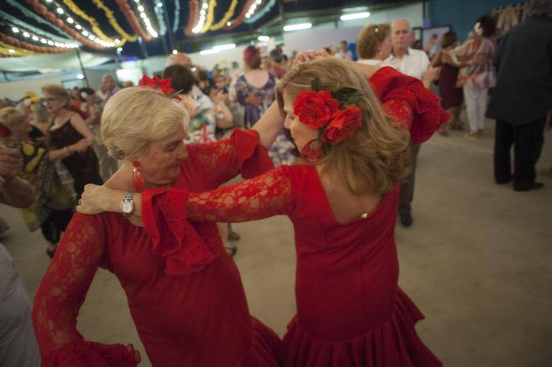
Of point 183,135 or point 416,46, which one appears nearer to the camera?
point 183,135

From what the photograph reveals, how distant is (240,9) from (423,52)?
13.7 meters

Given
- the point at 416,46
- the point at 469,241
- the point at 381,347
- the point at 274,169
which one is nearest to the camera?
the point at 274,169

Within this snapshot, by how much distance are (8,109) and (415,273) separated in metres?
3.61

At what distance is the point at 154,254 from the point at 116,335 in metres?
1.85

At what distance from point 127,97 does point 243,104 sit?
3.35m

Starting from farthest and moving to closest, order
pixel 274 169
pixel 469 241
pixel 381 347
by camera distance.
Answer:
1. pixel 469 241
2. pixel 381 347
3. pixel 274 169

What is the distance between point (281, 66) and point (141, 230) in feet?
15.9

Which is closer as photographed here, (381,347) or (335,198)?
(335,198)

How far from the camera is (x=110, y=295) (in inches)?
116

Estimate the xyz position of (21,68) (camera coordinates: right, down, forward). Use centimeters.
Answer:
(-178, -80, 232)

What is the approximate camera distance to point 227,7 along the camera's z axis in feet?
47.9

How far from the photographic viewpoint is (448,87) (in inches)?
247

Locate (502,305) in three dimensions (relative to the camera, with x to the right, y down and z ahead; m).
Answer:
(1.53, 0.82, 2.21)

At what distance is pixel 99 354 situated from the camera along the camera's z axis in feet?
3.11

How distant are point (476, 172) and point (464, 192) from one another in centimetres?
69

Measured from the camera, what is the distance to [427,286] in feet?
8.09

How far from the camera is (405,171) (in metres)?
1.12

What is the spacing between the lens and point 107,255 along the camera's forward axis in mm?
1072

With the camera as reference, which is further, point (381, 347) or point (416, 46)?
point (416, 46)

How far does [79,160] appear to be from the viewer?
3.54 metres

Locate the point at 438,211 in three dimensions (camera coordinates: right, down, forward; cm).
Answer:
(172, 29, 347)

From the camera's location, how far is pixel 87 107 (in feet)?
19.5
